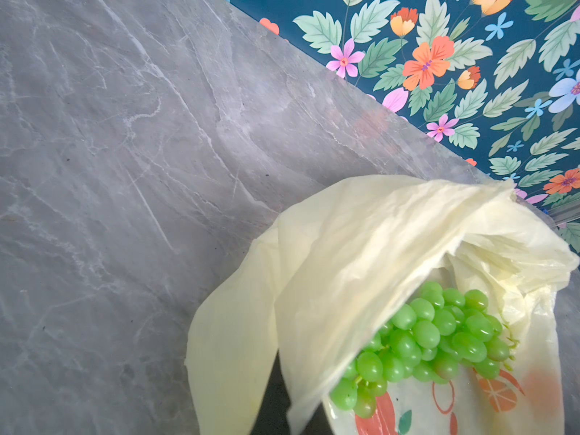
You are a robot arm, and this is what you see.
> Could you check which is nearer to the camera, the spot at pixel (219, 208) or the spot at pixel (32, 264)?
The spot at pixel (32, 264).
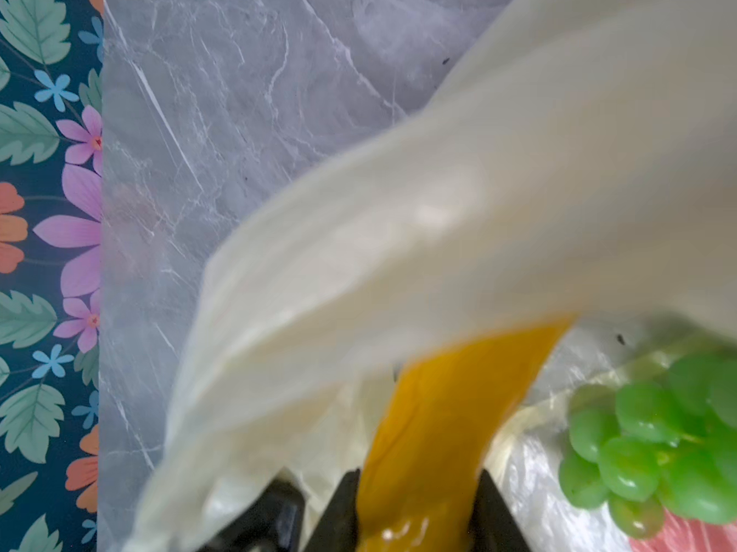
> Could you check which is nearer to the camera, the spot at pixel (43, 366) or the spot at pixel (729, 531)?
The spot at pixel (729, 531).
